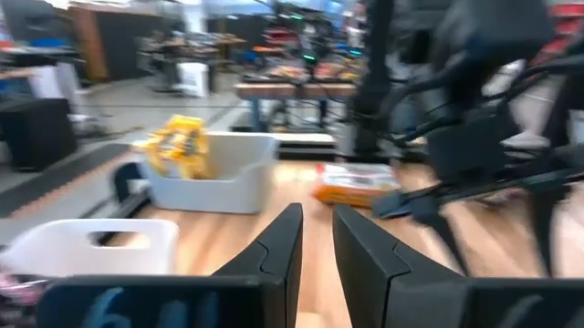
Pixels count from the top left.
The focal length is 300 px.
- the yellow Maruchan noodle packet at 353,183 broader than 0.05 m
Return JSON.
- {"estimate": true}
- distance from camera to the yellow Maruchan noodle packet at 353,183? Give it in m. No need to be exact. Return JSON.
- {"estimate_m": 0.46}
